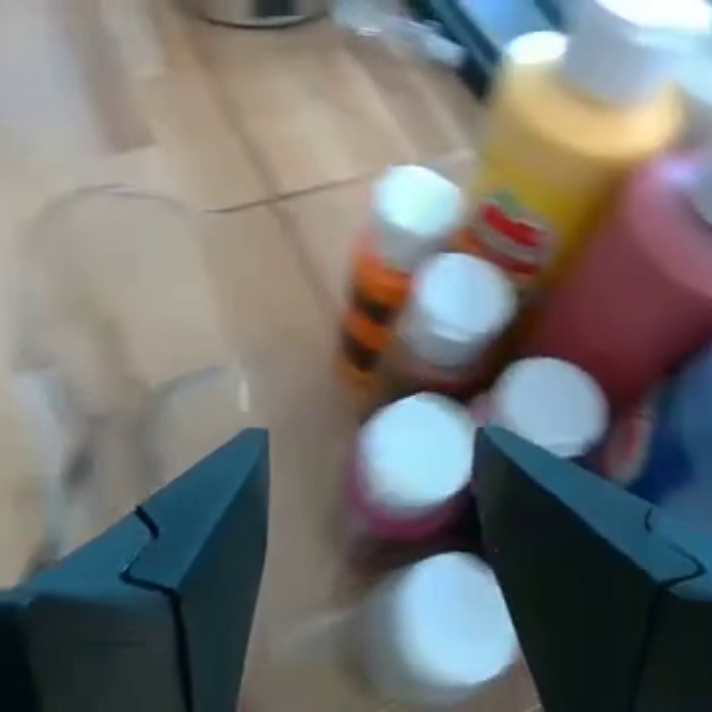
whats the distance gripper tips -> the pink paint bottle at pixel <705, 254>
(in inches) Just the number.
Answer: 3.6
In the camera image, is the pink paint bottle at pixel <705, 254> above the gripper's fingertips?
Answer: yes
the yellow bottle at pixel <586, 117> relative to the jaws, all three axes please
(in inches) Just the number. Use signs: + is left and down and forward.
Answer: [-2.2, -2.1, +3.0]
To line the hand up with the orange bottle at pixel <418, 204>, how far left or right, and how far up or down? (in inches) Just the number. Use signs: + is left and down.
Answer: [-0.7, -1.1]
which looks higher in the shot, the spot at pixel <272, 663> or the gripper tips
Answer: the gripper tips
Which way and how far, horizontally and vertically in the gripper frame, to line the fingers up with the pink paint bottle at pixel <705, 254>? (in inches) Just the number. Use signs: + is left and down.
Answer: [-3.0, -1.0]
